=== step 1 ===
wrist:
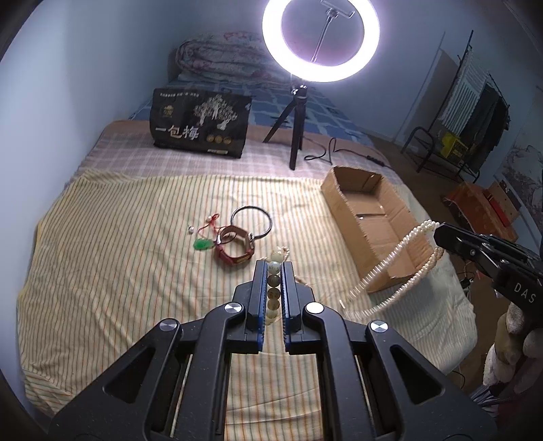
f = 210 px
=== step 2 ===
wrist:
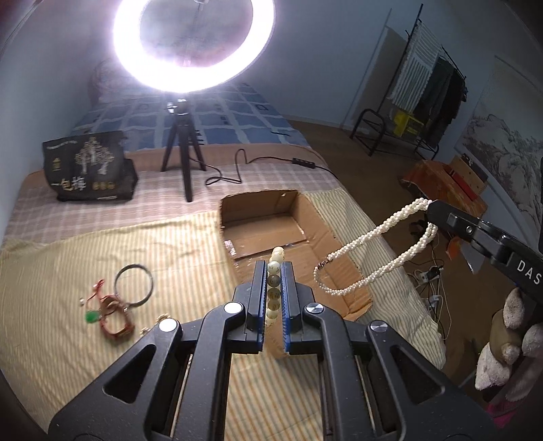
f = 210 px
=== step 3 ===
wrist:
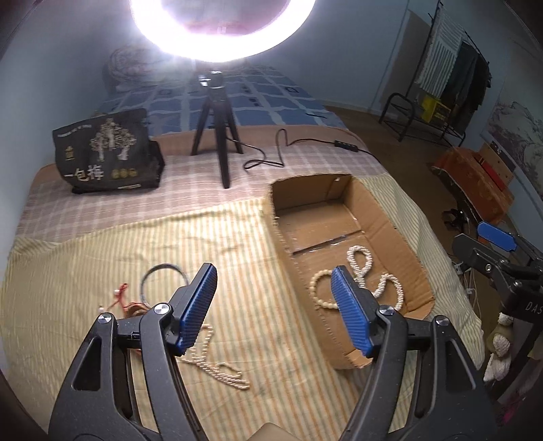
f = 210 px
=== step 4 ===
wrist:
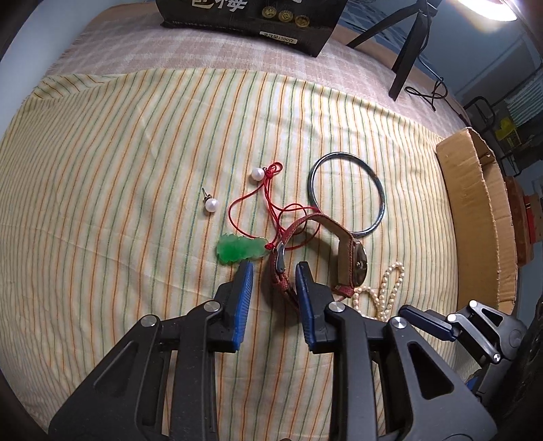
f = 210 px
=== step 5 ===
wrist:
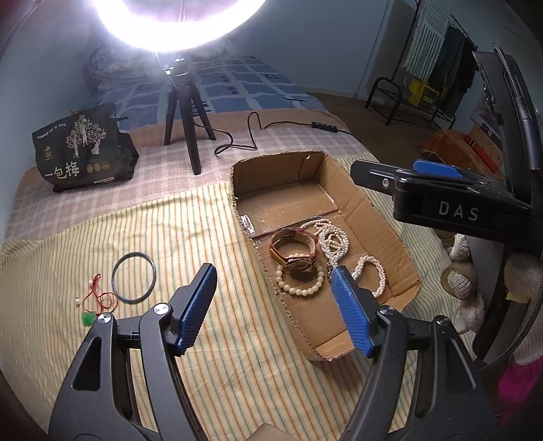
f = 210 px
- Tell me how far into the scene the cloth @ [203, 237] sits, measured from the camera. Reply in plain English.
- Relative to the camera, the cloth @ [203, 237] sits at a depth of 274 mm.
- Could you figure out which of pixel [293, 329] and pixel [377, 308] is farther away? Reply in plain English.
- Between pixel [293, 329] and pixel [377, 308], the one lying at greater depth is pixel [293, 329].
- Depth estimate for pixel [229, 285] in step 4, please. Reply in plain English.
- Measured from the camera, pixel [229, 285] in step 4 is 100 mm away.
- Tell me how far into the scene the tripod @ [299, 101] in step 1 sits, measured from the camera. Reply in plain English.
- Along the camera's viewing axis, the tripod @ [299, 101] in step 1 is 434 mm out.
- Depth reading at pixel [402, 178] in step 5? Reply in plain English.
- The z-distance from the camera to pixel [402, 178] in step 5 is 79 mm.
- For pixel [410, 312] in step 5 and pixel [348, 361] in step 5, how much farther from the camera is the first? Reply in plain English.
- With pixel [348, 361] in step 5 set to zero depth, pixel [410, 312] in step 5 sits at 43 mm.
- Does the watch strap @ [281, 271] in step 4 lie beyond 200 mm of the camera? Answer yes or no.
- no
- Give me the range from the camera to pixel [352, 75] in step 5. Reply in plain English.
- From where the picture was taken, pixel [352, 75] in step 5 is about 1611 mm away.
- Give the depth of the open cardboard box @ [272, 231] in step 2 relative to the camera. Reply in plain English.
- The camera's distance to the open cardboard box @ [272, 231] in step 2 comes out to 397 mm.
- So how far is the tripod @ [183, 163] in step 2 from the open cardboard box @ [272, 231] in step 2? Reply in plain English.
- The distance from the tripod @ [183, 163] in step 2 to the open cardboard box @ [272, 231] in step 2 is 221 mm.
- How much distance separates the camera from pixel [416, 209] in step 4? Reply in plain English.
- From the lens, pixel [416, 209] in step 4 is about 173 mm away.
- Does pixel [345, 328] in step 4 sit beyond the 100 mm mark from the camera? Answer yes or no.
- no
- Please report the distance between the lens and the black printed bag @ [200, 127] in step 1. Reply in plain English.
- Relative to the camera, the black printed bag @ [200, 127] in step 1 sits at a depth of 423 mm.
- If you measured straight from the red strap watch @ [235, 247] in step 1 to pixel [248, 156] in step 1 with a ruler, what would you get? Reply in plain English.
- From the red strap watch @ [235, 247] in step 1 to pixel [248, 156] in step 1 it is 259 mm.
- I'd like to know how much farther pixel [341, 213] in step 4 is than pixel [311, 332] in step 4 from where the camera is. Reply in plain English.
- Relative to pixel [311, 332] in step 4, pixel [341, 213] in step 4 is further back by 82 mm.
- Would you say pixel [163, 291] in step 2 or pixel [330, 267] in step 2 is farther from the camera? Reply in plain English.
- Out of pixel [163, 291] in step 2 and pixel [330, 267] in step 2, the one further from the camera is pixel [330, 267] in step 2.
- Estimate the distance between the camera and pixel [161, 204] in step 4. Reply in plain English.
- Along the camera's viewing axis, pixel [161, 204] in step 4 is 118 mm out.
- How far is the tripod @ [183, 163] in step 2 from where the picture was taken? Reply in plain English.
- The camera is separated from the tripod @ [183, 163] in step 2 by 384 mm.
